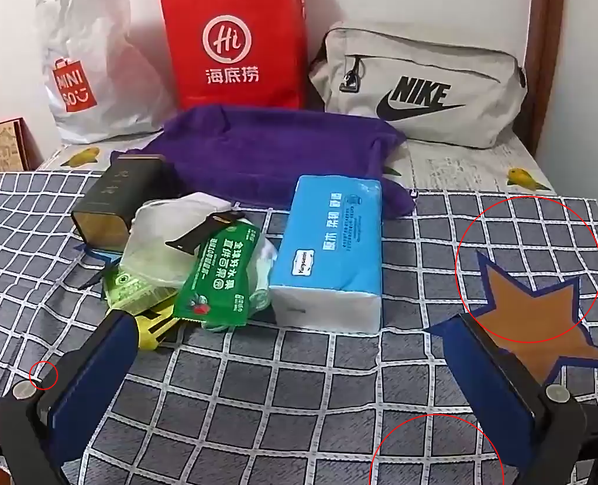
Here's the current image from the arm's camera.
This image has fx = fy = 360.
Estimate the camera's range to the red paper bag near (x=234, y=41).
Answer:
51.6 centimetres
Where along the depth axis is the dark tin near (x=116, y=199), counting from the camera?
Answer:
35.8 centimetres
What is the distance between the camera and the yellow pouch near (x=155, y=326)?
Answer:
27.6 centimetres
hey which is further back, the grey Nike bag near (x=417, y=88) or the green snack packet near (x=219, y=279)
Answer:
The grey Nike bag
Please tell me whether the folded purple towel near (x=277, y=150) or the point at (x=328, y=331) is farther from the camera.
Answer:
The folded purple towel near (x=277, y=150)
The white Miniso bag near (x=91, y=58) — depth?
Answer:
46.1 centimetres
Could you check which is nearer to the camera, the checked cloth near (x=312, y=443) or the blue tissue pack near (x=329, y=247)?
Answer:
The checked cloth
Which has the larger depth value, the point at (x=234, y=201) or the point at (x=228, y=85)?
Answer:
The point at (x=228, y=85)
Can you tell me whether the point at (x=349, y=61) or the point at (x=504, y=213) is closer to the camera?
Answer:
The point at (x=504, y=213)
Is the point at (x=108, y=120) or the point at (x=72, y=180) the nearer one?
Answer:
The point at (x=72, y=180)
